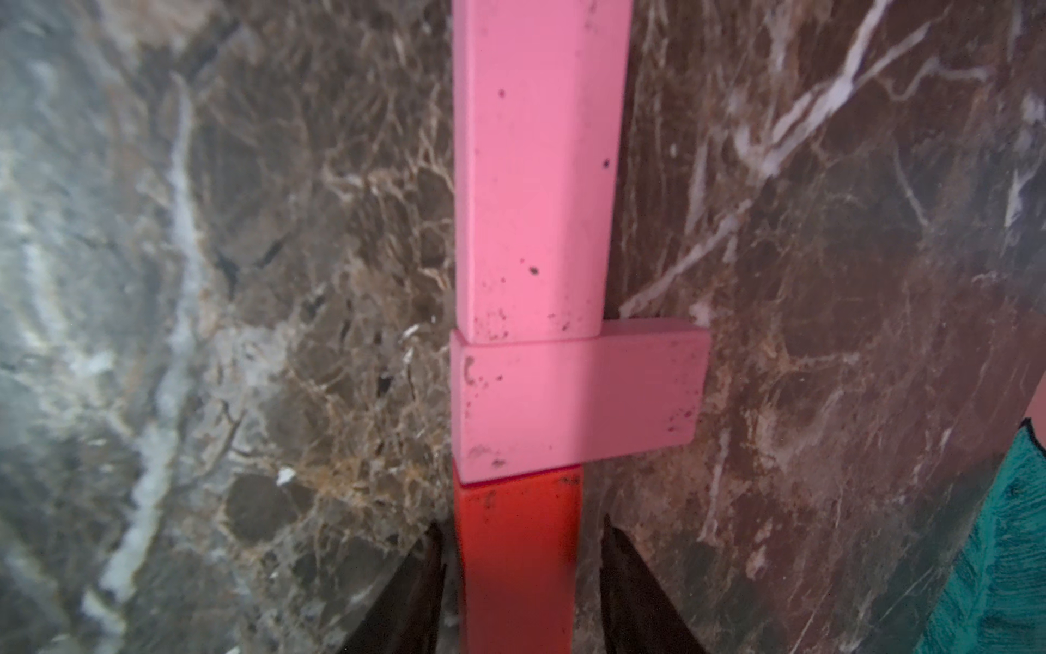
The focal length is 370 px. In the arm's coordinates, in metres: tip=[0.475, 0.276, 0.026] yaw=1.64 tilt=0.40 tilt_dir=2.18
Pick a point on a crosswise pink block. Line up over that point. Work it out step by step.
Crosswise pink block: at (577, 397)
Spot straight below the gripper: (520, 545)
Error right in the image: about 0.011 m
Error up in the image: about 0.040 m
Image right, in the arm's axes = (cos(yaw), sin(yaw)) = (cos(1.64), sin(1.64)) = (-0.069, 0.998)
Image up, in the arm's axes = (-sin(yaw), cos(yaw)) = (-0.998, -0.069)
Move = error right * image right + error up * image up = 0.011 * (-0.069, 0.998) + 0.040 * (-0.998, -0.069) = (-0.041, 0.008) m
Target = tip + move = (0.475, 0.276) + (-0.041, 0.008) = (0.434, 0.284) m
Length of the move = sqrt((-0.041)^2 + 0.008^2) = 0.042 m
Lined up before the move (within 0.02 m)? 0.042 >= 0.02, so no
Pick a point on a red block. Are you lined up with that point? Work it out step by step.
Red block: at (517, 555)
Spot straight below the gripper: (520, 545)
Error right in the image: about -0.003 m
Error up in the image: about 0.003 m
Image right, in the arm's axes = (cos(yaw), sin(yaw)) = (cos(1.64), sin(1.64)) = (-0.069, 0.998)
Image up, in the arm's axes = (-sin(yaw), cos(yaw)) = (-0.998, -0.069)
Move = error right * image right + error up * image up = -0.003 * (-0.069, 0.998) + 0.003 * (-0.998, -0.069) = (-0.003, -0.003) m
Target = tip + move = (0.475, 0.276) + (-0.003, -0.003) = (0.472, 0.273) m
Length of the move = sqrt((-0.003)^2 + (-0.003)^2) = 0.004 m
Lined up (within 0.02 m)? 0.004 < 0.02, so yes
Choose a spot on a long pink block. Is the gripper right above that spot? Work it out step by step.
Long pink block: at (537, 169)
Spot straight below the gripper: (520, 545)
Error right in the image: about 0.000 m
Error up in the image: about 0.084 m
Image right, in the arm's axes = (cos(yaw), sin(yaw)) = (cos(1.64), sin(1.64)) = (-0.069, 0.998)
Image up, in the arm's axes = (-sin(yaw), cos(yaw)) = (-0.998, -0.069)
Move = error right * image right + error up * image up = 0.000 * (-0.069, 0.998) + 0.084 * (-0.998, -0.069) = (-0.084, -0.006) m
Target = tip + move = (0.475, 0.276) + (-0.084, -0.006) = (0.391, 0.270) m
Length of the move = sqrt((-0.084)^2 + (-0.006)^2) = 0.084 m
Lined up (within 0.02 m)? 0.084 >= 0.02, so no
